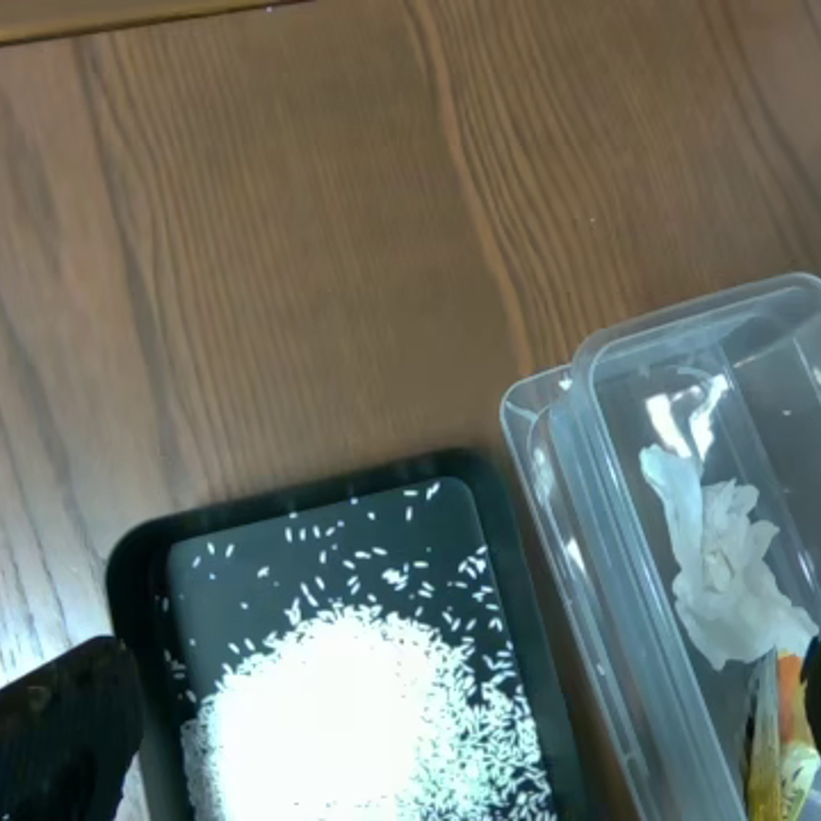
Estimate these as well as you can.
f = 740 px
**Question:** How far must the jaws travel forward to reach the level of the black tray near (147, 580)? Round it.
**Answer:** 22 cm.

**Question:** is the gripper right of the black tray
Answer yes or no.
**Answer:** Yes.

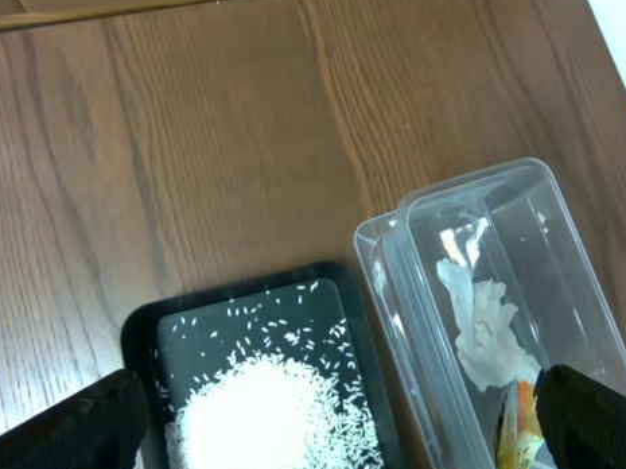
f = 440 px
**Question:** How far must the jaws travel forward to reach the level of the black tray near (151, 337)? Round it.
**Answer:** 22 cm.

**Question:** is the gripper right of the black tray
Answer yes or no.
**Answer:** Yes.

